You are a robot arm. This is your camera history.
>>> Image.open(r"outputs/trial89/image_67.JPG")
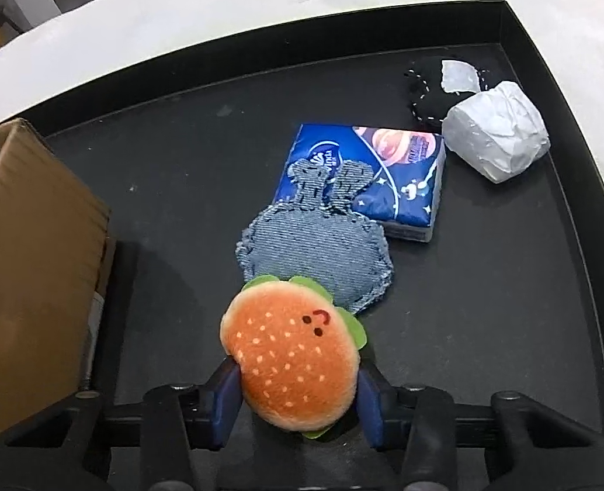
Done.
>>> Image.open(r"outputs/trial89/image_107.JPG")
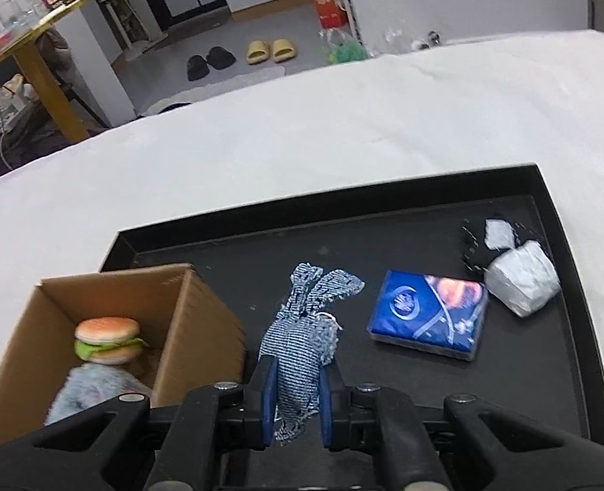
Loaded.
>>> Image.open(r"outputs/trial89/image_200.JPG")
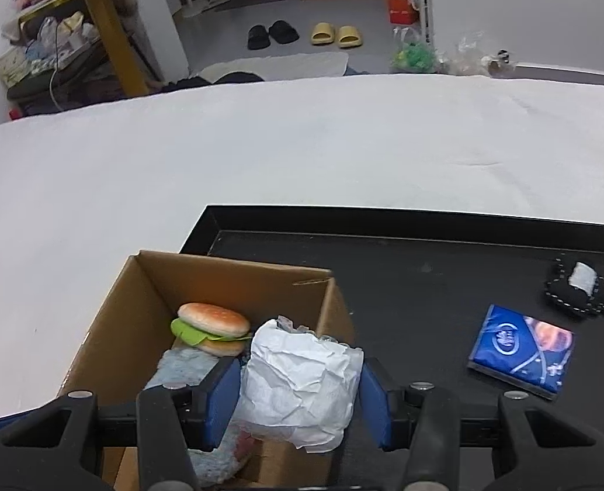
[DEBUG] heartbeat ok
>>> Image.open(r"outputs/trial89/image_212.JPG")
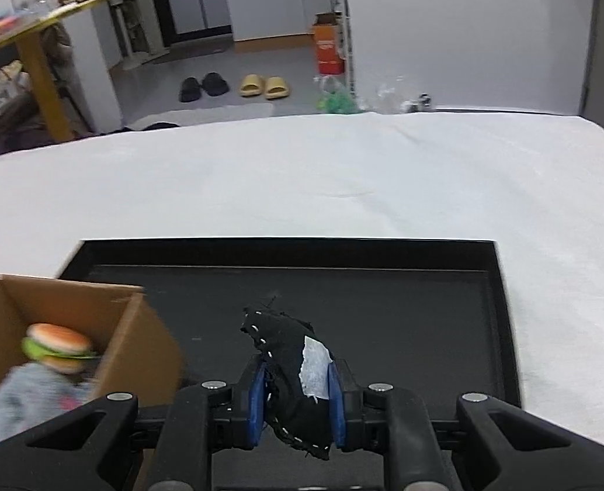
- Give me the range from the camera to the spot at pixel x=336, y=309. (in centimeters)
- roughly 35.8 cm
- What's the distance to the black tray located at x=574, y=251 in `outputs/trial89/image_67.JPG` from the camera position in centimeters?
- roughly 17.2 cm
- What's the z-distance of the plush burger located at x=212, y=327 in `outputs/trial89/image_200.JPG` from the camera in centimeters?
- roughly 28.1 cm
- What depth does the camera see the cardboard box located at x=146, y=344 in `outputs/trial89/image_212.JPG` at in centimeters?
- roughly 25.7 cm
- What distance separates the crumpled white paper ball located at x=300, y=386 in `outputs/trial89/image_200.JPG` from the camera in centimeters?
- roughly 12.4 cm
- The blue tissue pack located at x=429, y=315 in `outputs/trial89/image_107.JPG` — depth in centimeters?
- roughly 27.6 cm
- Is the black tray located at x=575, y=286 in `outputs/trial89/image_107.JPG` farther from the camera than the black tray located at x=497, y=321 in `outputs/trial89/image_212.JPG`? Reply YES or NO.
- NO
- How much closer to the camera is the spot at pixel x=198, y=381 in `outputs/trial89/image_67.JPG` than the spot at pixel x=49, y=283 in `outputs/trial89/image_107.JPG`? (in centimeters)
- 11.6 cm
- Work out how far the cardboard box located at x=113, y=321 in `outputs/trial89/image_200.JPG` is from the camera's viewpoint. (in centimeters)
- roughly 28.2 cm
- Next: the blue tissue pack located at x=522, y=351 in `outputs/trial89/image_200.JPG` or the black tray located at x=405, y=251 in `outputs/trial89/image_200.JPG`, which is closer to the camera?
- the blue tissue pack
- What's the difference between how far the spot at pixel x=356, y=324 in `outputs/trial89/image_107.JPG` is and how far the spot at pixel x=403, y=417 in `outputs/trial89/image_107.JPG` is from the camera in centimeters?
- roughly 23.1 cm
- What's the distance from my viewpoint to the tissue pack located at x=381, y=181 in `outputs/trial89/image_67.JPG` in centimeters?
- roughly 18.7 cm
